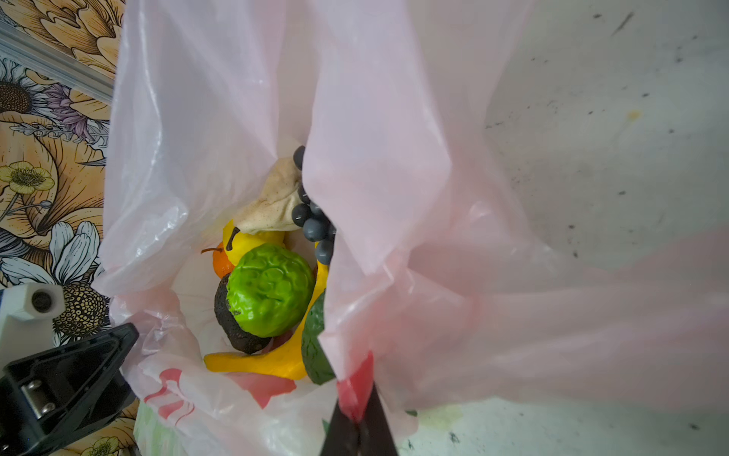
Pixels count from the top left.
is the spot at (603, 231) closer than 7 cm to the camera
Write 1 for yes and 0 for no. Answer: 0
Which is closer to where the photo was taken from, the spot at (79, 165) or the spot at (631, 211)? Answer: The spot at (631, 211).
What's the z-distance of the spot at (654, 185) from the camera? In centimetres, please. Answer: 10.9 cm.
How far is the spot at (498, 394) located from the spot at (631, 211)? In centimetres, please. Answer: 10.0 cm.
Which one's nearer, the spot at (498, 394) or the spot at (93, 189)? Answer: The spot at (498, 394).
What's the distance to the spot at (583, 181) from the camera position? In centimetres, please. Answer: 12.5 cm.
